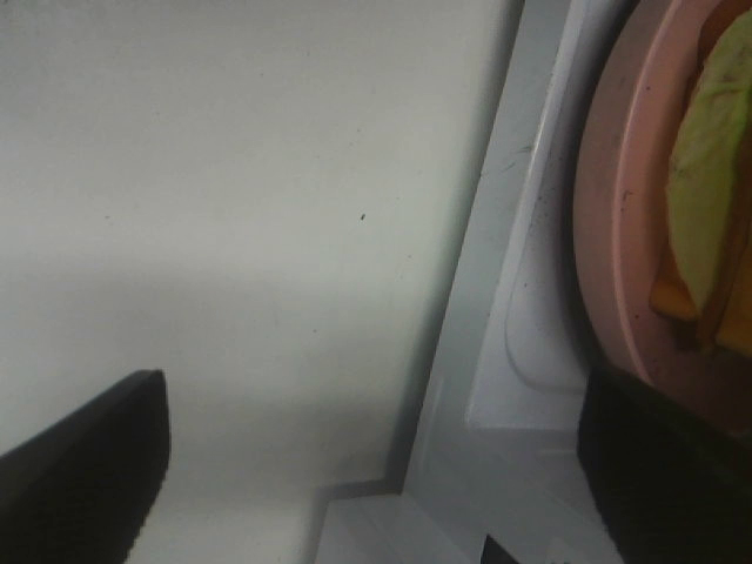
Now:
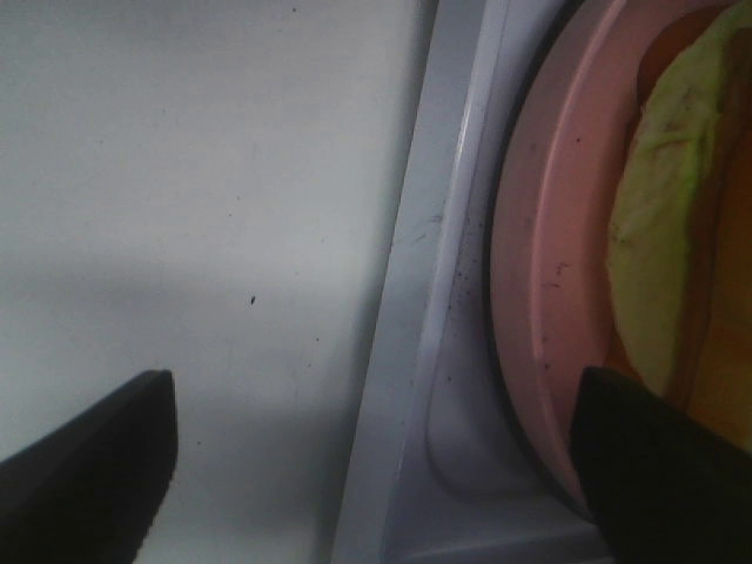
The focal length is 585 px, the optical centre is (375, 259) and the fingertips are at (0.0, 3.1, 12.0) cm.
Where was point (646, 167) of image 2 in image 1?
[704, 111]
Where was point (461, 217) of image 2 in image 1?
[547, 149]
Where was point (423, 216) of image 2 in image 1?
[513, 149]
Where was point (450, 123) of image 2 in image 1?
[541, 72]
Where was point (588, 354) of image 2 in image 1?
[642, 272]
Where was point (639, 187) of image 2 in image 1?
[697, 127]
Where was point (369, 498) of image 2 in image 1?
[456, 381]
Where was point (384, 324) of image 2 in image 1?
[473, 239]
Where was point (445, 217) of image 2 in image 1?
[535, 148]
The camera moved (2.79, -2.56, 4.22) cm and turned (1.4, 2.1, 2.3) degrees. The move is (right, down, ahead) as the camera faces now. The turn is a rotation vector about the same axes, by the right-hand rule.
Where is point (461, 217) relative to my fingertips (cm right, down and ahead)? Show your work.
Match in image 1: (547, 149)
Lens distortion: small
Corrected for the turn = (547, 149) rotated by (-1.4, -2.1, -2.3) degrees = (519, 158)
Shift in y = 158 − 217 = -59 px
Pixels from centre = 158 − 259 = -101 px
Depth = (focal length × move down − pixels from centre × move ahead) ÷ shift = (585 × (-2.56) − (-101) × 4.22) ÷ (-59) = (-1497.6 − (-426.22)) ÷ (-59) = -1071.38 ÷ (-59) = 18.2 cm
Right of the camera = (x − centre x) × depth ÷ focal length = (461 − 375) × 18.2 ÷ 585 = 2.7 cm
Down from the camera = (y − centre y) × depth ÷ focal length = (217 − 259) × 18.2 ÷ 585 = -1.3 cm
Offset = (right, down, depth) − fingertips = (2.7, -1.3, 18.2) − (0.0, 3.1, 12.0) = (2.7, -4.4, 6.2) cm
Is that point where the fingertips would close? no
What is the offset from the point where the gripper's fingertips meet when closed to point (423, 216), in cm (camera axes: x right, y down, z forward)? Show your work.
Match in image 1: (513, 149)
Lens distortion: small
Corrected for the turn = (513, 149) rotated by (-1.4, -2.1, -2.3) degrees = (486, 160)
Shift in x = 486 − 423 = 63 px
Pixels from centre = 486 − 375 = 111 px
Depth = (focal length × move right − pixels from centre × move ahead) ÷ shift = (585 × 2.79 − 111 × 4.22) ÷ 63 = (1632.15 − 468.42) ÷ 63 = 1163.73 ÷ 63 = 18.5 cm
Right of the camera = (x − centre x) × depth ÷ focal length = (423 − 375) × 18.5 ÷ 585 = 1.5 cm
Down from the camera = (y − centre y) × depth ÷ focal length = (216 − 259) × 18.5 ÷ 585 = -1.4 cm
Offset = (right, down, depth) − fingertips = (1.5, -1.4, 18.5) − (0.0, 3.1, 12.0) = (1.5, -4.5, 6.5) cm
Is that point where the fingertips would close? no
